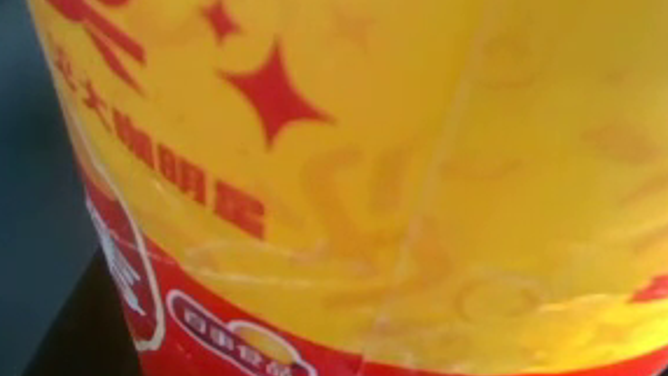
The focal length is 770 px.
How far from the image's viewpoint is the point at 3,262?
29.6 centimetres

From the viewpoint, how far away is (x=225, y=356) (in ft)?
0.202

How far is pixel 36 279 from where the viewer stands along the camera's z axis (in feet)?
0.966

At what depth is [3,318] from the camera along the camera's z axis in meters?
0.284

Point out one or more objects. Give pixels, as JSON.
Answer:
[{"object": "chip can", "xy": [465, 159]}]

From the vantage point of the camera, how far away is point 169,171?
1.98 inches

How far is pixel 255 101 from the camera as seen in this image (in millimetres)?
43

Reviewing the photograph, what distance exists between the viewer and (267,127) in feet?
0.145
